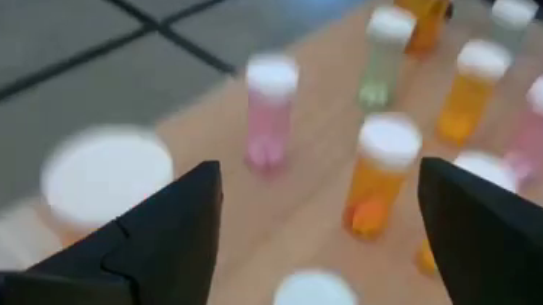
To wedge a folded napkin into the gap between the pink bottle seen at (269, 67) and the orange-bodied bottle seen at (389, 135), which side of the orange-bodied bottle seen at (389, 135) should it go against, from the camera's view: right or left?
Left
If a text caption were centered exactly between the pink bottle seen at (269, 67) and the orange-bodied bottle seen at (389, 135), on which side of the caption would the orange-bodied bottle seen at (389, 135) be: right or left?
Right
If the items were numbered upward starting from the bottom of the picture, which of the pink bottle seen at (269, 67) or the orange-bodied bottle seen at (389, 135) gets the larger number?
The pink bottle
